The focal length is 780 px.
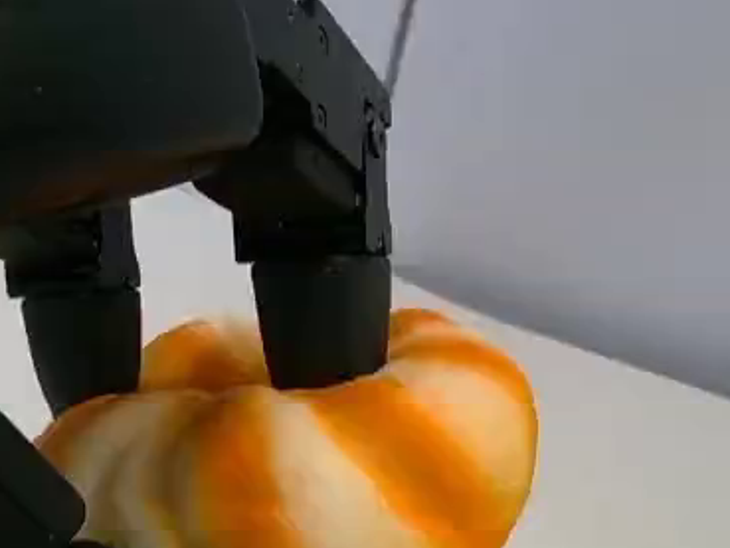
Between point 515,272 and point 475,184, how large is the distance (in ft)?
0.188

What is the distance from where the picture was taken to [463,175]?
0.463m

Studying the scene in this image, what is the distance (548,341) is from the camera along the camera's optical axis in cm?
44.1

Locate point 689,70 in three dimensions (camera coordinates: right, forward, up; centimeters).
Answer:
(15.5, 40.3, 9.7)

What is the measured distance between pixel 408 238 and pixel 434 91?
0.293 ft

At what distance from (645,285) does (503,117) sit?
0.402 ft

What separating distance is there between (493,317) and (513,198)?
76 mm

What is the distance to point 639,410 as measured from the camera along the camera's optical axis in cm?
39.9

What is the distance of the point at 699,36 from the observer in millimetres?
396

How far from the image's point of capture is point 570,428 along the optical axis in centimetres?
36.9

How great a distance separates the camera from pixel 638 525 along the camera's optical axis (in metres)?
0.317

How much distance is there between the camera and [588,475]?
339 millimetres

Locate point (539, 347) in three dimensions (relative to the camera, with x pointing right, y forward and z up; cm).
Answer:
(9.3, 43.3, -4.0)

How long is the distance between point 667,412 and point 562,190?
130mm

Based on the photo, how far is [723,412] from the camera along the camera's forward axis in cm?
42.1

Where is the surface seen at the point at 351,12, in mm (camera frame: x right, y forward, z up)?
(-9, 447, 145)

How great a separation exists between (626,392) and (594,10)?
19.1cm

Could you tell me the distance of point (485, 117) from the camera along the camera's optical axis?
1.464 ft
